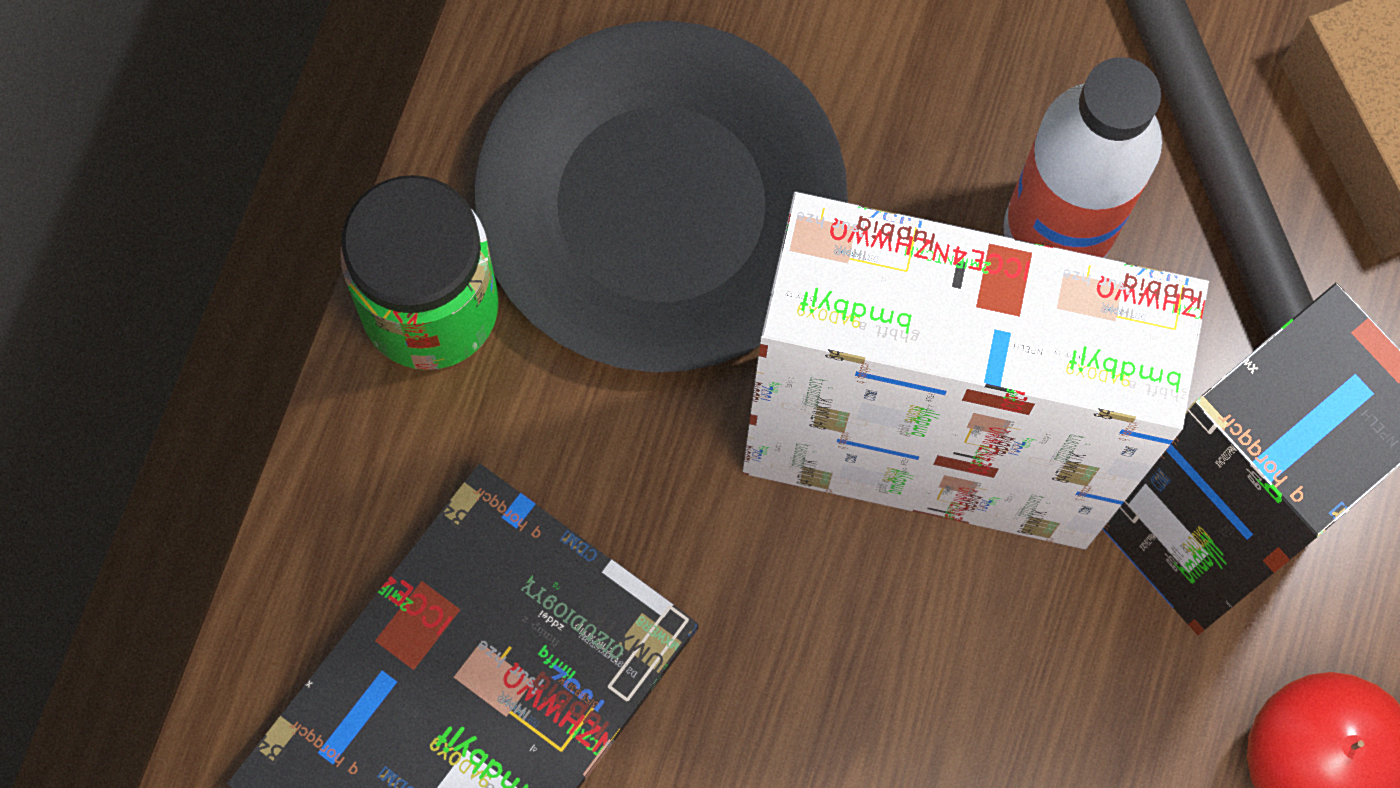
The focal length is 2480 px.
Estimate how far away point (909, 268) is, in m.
0.893
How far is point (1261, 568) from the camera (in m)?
0.945
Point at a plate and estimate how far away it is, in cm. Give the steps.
Location: (651, 191)
Endpoints: (558, 342), (744, 40)
Size in pixels = √((744 − 558)² + (342 − 40)²) = 355 px
Real size ≈ 16.5 cm
Distance from the camera = focal length × real size / size in pixels = 2480 × 16.5 / 355 = 115.3 cm
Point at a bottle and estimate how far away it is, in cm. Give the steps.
Location: (1089, 161)
Endpoints: (1037, 135), (1148, 179)
Size in pixels = √((1148 − 1037)² + (179 − 135)²) = 119 px
Real size ≈ 4.8 cm
Distance from the camera = focal length × real size / size in pixels = 2480 × 4.8 / 119 = 100.0 cm
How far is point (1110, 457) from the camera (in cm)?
93.4
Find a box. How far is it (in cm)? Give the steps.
Location: (1267, 460)
Endpoints: (1208, 390), (1327, 527)
Size in pixels = √((1327 − 1208)² + (527 − 390)²) = 181 px
Real size ≈ 6.4 cm
Distance from the camera = focal length × real size / size in pixels = 2480 × 6.4 / 181 = 87.7 cm
